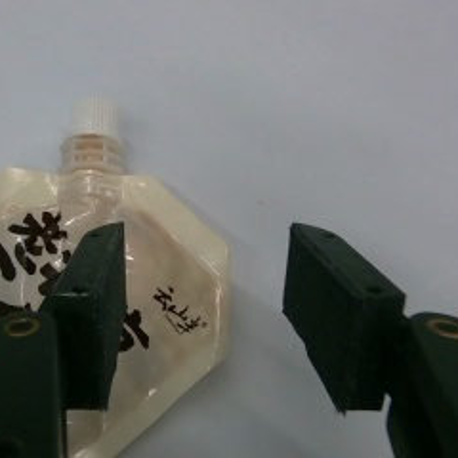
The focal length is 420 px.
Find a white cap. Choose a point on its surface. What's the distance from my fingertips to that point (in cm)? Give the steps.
Where the fingertips would meet: at (203, 252), depth ≈ 11.2 cm
White cap: at (94, 109), depth ≈ 16.3 cm
Forward = object depth - fingertip depth = 16.3 - 11.2 = 5.1 cm
Right of the fingertips ≈ -3.9 cm
Down from the fingertips ≈ -5.3 cm
Distance = √(forward² + right² + down²) = √(5.1² + (-3.9)² + (-5.3)²) = 8.3 cm
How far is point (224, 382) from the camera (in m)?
0.121
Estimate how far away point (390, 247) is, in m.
0.143
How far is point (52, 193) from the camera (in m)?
0.146
